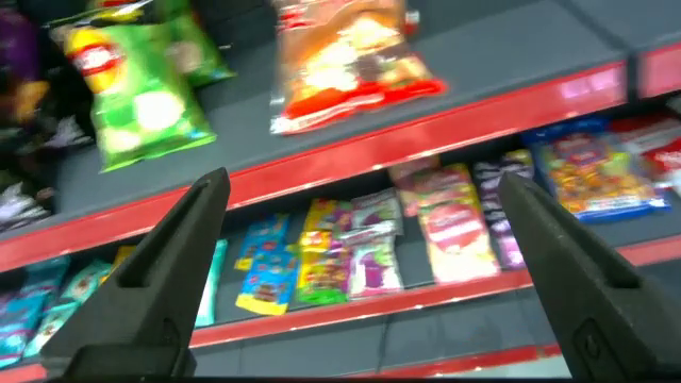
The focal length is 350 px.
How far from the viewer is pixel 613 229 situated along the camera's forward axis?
0.626 metres

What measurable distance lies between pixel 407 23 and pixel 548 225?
434 mm

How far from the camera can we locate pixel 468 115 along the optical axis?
13.60 inches

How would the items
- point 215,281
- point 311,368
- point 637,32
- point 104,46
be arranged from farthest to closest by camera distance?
1. point 311,368
2. point 215,281
3. point 104,46
4. point 637,32

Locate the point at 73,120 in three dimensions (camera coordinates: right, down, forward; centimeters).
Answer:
(-41.1, -12.2, 54.5)

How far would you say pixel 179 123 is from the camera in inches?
17.26

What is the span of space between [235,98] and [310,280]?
400 mm

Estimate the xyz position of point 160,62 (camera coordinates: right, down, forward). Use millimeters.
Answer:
(-223, -171, 438)

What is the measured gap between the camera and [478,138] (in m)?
0.358

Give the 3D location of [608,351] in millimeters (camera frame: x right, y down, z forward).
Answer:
(56, 32, 73)

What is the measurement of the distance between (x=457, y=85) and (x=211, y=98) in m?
0.352

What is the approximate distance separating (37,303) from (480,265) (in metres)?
1.106

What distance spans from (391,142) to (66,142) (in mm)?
509

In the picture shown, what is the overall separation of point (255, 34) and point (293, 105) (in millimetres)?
254

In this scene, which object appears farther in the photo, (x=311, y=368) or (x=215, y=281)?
(x=311, y=368)

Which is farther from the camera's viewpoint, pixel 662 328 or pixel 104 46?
pixel 104 46

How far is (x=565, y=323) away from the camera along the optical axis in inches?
3.45

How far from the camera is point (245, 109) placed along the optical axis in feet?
1.544

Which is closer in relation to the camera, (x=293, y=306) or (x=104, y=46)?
(x=104, y=46)

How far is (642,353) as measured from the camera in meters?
0.064

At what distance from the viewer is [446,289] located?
0.666m

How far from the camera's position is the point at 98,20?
1.357ft

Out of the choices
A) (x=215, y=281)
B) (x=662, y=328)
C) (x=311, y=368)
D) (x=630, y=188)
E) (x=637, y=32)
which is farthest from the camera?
(x=311, y=368)
